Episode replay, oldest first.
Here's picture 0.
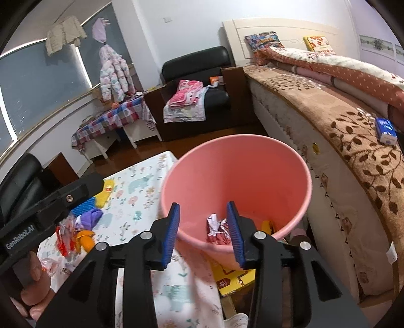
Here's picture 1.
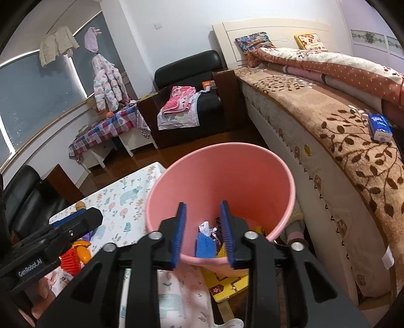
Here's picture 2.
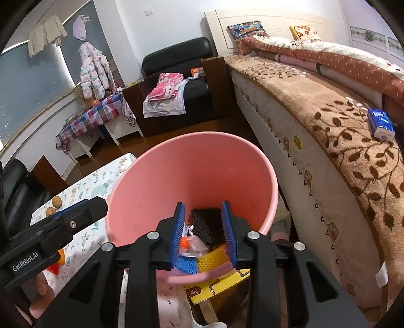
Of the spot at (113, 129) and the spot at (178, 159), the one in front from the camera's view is the spot at (178, 159).
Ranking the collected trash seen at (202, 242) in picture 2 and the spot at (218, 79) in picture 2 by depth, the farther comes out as the spot at (218, 79) in picture 2.
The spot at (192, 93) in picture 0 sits one hundred twenty centimetres from the camera.
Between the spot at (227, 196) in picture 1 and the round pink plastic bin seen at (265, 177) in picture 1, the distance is twelve centimetres.
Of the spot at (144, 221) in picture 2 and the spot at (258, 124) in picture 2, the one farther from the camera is the spot at (258, 124) in picture 2.
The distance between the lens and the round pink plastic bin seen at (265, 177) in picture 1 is twenty-six centimetres.
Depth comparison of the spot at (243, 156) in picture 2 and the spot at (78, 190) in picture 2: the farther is the spot at (78, 190) in picture 2.
